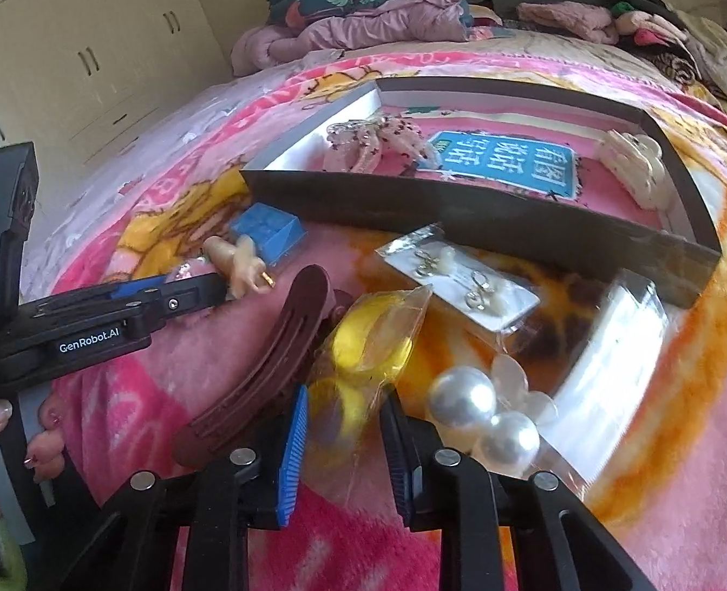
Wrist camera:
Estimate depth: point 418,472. About 69 mm.
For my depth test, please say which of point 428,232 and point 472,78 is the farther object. Point 472,78.
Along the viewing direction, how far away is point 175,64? About 1783 mm.
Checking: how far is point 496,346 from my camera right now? About 110 mm.
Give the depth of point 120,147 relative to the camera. About 1648 mm.
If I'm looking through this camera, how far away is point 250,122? About 455 mm.
